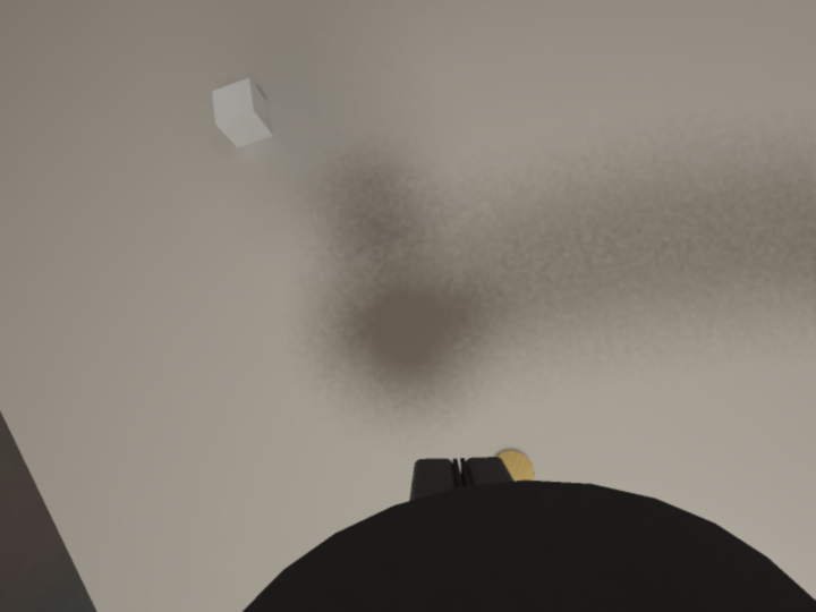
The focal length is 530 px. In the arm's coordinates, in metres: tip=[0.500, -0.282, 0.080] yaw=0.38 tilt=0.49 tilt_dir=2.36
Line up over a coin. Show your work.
Coin: at (518, 465)
Spot straight below the gripper: (501, 478)
Error right in the image ≈ 0.011 m
Error up in the image ≈ 0.008 m
Image right, in the arm's axes = (cos(yaw), sin(yaw)) = (cos(0.38), sin(0.38)) = (0.929, 0.371)
Image up, in the arm's axes = (-sin(yaw), cos(yaw)) = (-0.371, 0.929)
Move = error right · image right + error up · image up = 0.011 · (0.929, 0.371) + 0.008 · (-0.371, 0.929) = (0.007, 0.012) m
Goal = tip + move = (0.500, -0.282) + (0.007, 0.012) = (0.507, -0.270) m
Distance to move = √(0.007² + 0.012²) = 0.014 m
Lined up already (within 0.02 m)? 0.014 < 0.02, so yes
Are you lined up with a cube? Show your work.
Cube: at (241, 112)
Spot straight below the gripper: (501, 478)
Error right in the image ≈ -0.163 m
Error up in the image ≈ 0.257 m
Image right, in the arm's axes = (cos(yaw), sin(yaw)) = (cos(0.38), sin(0.38)) = (0.929, 0.371)
Image up, in the arm's axes = (-sin(yaw), cos(yaw)) = (-0.371, 0.929)
Move = error right · image right + error up · image up = -0.163 · (0.929, 0.371) + 0.257 · (-0.371, 0.929) = (-0.247, 0.178) m
Goal = tip + move = (0.500, -0.282) + (-0.247, 0.178) = (0.253, -0.104) m
Distance to move = √((-0.247)² + 0.178²) = 0.304 m
Lined up (within 0.02 m)? 0.304 ≥ 0.02, so no
